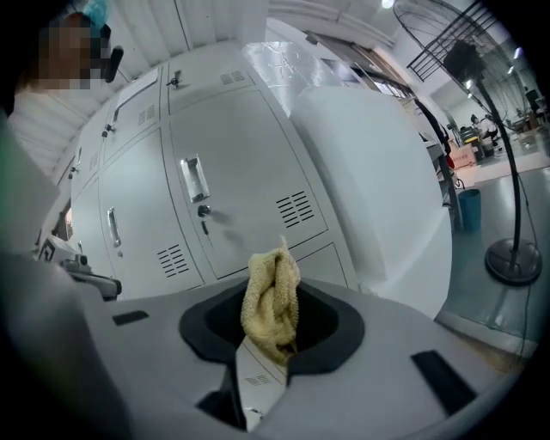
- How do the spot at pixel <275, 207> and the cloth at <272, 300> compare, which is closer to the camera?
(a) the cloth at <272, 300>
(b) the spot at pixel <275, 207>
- (a)
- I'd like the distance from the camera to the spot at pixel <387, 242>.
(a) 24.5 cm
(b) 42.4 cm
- (a)
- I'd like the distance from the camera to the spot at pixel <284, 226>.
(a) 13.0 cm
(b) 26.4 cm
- (b)
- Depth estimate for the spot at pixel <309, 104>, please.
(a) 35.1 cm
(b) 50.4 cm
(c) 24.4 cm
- (c)
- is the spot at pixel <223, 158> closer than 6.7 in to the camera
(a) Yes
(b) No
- (b)
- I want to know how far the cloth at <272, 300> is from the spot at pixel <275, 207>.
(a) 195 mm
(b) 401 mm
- (a)
